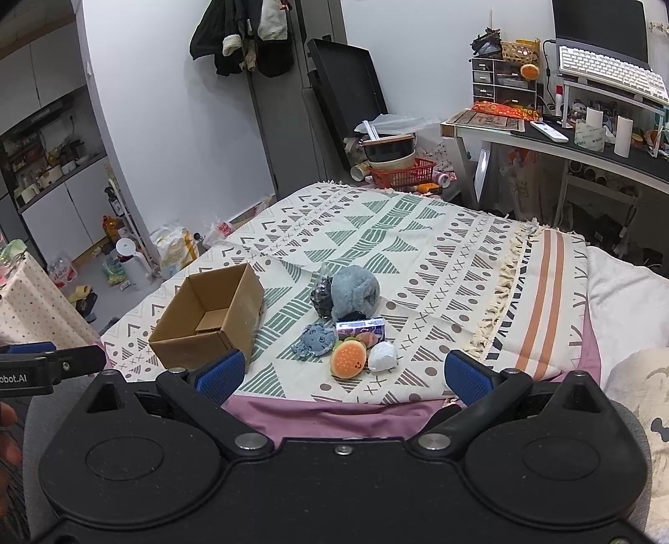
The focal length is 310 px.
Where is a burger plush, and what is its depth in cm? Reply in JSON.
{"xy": [348, 359], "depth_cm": 43.4}
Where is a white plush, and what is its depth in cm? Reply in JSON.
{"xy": [383, 357], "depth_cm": 42.0}
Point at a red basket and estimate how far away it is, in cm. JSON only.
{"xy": [404, 174], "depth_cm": 89.5}
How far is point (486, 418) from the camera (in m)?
0.064
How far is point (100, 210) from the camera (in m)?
2.001
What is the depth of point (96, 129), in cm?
185.8
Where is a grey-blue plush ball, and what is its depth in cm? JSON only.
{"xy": [356, 295], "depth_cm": 48.0}
